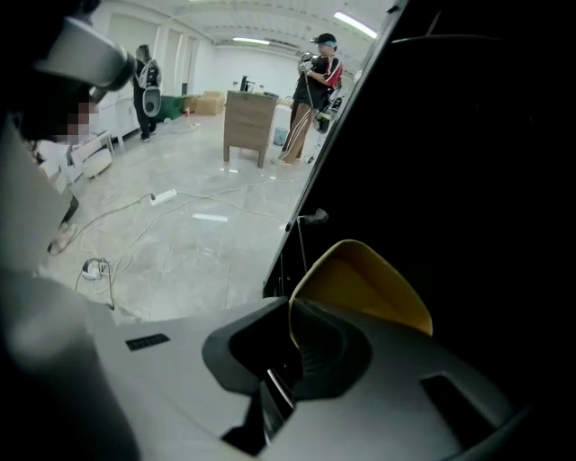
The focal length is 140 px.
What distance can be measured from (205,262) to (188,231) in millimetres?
270

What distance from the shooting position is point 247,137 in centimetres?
116.9

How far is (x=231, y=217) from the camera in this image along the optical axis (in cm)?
96.1

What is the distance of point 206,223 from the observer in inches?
34.18

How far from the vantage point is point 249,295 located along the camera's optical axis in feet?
2.240

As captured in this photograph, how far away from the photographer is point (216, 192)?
1073 mm

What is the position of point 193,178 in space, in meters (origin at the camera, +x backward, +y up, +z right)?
(-1.102, 0.493, -0.935)

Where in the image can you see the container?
(369, 284)

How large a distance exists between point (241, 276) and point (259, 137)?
1.269 meters

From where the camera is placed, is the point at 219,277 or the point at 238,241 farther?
the point at 238,241

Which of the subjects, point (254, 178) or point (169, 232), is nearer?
point (169, 232)

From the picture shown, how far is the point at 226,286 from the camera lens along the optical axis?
67.5 cm

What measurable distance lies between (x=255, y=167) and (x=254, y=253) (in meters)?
1.094

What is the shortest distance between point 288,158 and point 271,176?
42.6 cm

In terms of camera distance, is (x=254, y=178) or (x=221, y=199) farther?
(x=254, y=178)

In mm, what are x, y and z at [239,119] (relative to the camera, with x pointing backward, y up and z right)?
(-1022, 1034, -470)

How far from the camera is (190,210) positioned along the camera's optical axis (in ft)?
2.933

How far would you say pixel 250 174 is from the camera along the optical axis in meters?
1.357
